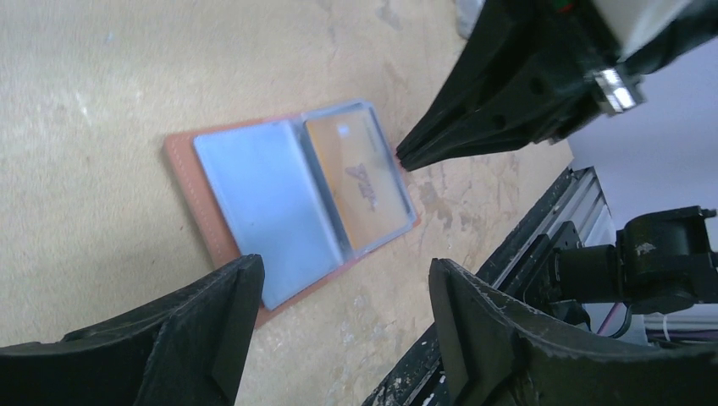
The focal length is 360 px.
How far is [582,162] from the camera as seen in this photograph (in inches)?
24.85

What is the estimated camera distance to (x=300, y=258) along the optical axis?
0.670 feet

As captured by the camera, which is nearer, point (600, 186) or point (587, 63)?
point (587, 63)

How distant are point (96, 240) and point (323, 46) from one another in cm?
19.3

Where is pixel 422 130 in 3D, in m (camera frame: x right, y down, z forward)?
(0.035, -0.045, 0.219)

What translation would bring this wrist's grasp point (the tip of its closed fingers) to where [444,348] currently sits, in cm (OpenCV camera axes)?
(3.5, 2.5, -2.4)

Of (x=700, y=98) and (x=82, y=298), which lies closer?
(x=82, y=298)

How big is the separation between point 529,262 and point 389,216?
0.772 feet

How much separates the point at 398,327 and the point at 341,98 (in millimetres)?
170

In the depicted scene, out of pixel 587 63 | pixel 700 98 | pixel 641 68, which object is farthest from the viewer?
pixel 700 98

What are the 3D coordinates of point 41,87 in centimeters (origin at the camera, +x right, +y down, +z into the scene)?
(-13.5, -5.0, 15.0)

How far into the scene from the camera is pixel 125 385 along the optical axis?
0.06 meters

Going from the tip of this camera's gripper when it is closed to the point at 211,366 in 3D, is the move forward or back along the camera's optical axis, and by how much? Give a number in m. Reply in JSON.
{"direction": "back", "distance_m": 0.051}

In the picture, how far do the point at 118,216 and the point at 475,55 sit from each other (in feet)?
0.59

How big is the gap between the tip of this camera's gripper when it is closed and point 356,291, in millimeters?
96

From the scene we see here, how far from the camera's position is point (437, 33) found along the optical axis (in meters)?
0.38

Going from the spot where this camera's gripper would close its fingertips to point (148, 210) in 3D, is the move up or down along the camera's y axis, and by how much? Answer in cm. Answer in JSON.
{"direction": "up", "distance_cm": 2.2}

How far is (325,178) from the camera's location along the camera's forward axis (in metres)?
0.22

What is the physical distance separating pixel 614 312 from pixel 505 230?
0.482 ft

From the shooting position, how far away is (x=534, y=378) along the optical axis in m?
0.06

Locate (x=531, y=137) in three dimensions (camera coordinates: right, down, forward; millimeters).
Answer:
(96, -40, 209)

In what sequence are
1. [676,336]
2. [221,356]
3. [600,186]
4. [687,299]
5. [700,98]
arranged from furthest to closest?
[600,186]
[676,336]
[700,98]
[687,299]
[221,356]

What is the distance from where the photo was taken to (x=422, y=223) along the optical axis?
29.9 centimetres

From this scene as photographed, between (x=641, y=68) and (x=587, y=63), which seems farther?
(x=641, y=68)

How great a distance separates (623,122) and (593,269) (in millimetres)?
329

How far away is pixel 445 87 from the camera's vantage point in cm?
19.8

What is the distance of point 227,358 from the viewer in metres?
0.11
